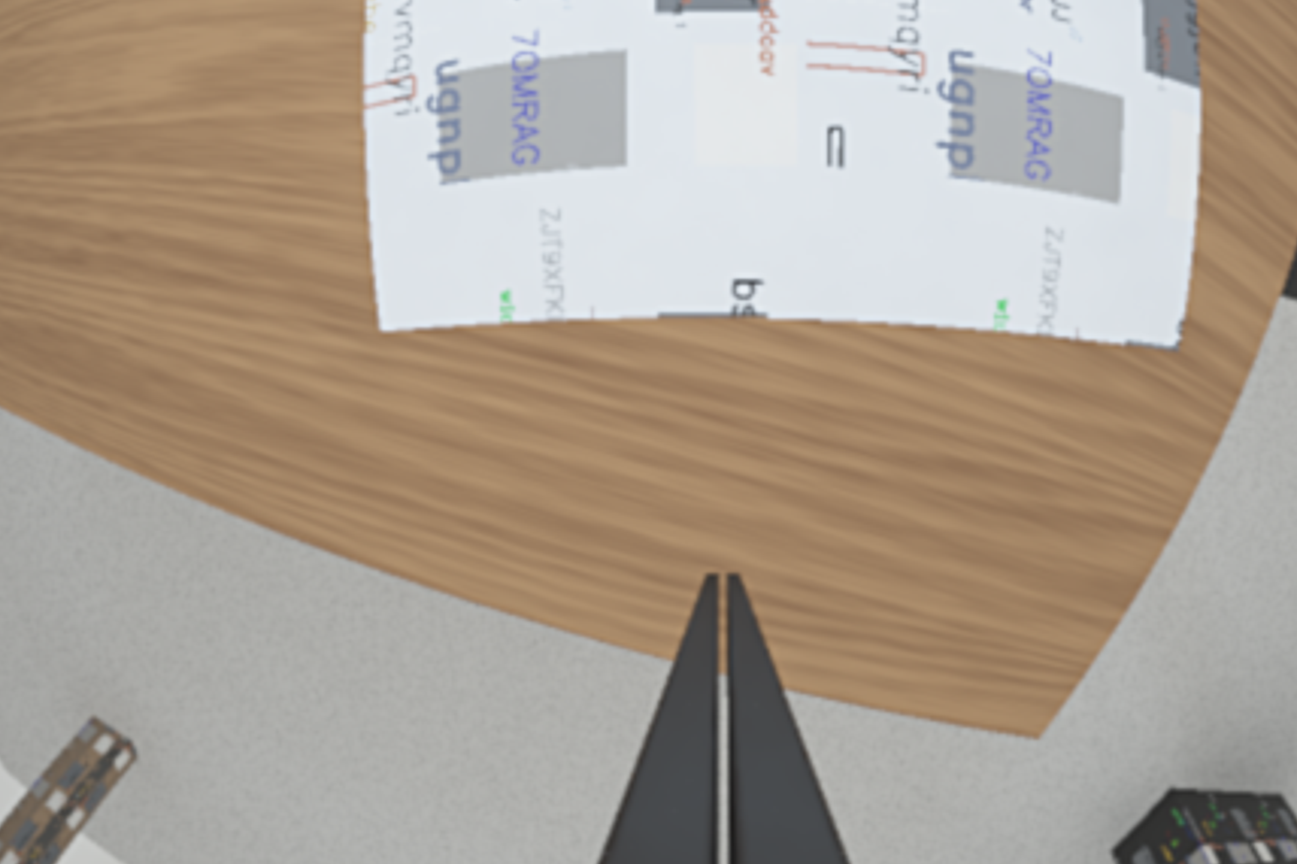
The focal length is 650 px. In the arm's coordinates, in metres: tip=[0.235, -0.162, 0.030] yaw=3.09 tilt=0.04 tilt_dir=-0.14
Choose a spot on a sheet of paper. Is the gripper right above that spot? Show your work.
Sheet of paper: pixel (786, 122)
Where the gripper would land: (734, 415)
Offset right in the image ≈ 0.016 m
Offset up in the image ≈ 0.097 m
Image right, in the arm's axes = (cos(yaw), sin(yaw)) = (cos(3.09), sin(3.09)) = (-0.999, 0.052)
Image up, in the arm's axes = (-sin(yaw), cos(yaw)) = (-0.052, -0.999)
Move = offset right × image right + offset up × image up = 0.016 × (-0.999, 0.052) + 0.097 × (-0.052, -0.999) = (-0.021, -0.096) m
Target = tip + move = (0.235, -0.162) + (-0.021, -0.096) = (0.214, -0.258) m
Distance to move = √((-0.021)² + (-0.096)²) = 0.098 m
Lined up (within 0.02 m)? 0.098 ≥ 0.02, so no
